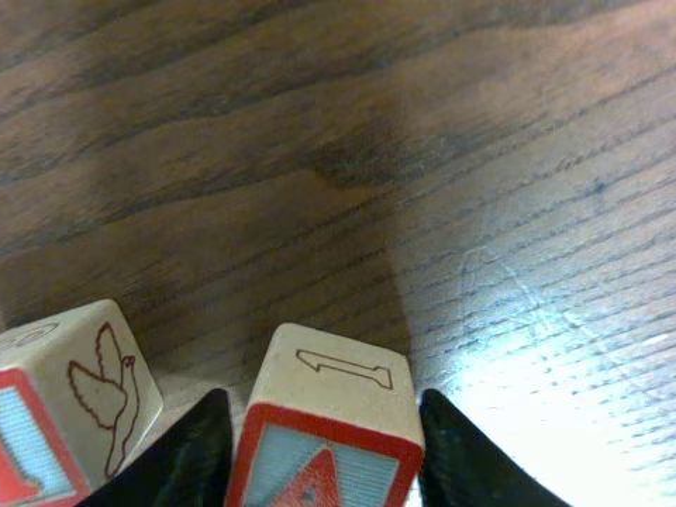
> Give a pixel on any block, and its distance along the optical axis in cm. If something is missing from the image, reply "not visible".
<330, 369>, 9 centimetres
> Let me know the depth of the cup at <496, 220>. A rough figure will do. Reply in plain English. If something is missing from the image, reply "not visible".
not visible
> Where in the image do you see a wooden table, and how far from the camera (in cm)? If something is missing from the image, reply "not visible".
<527, 155>, 9 centimetres
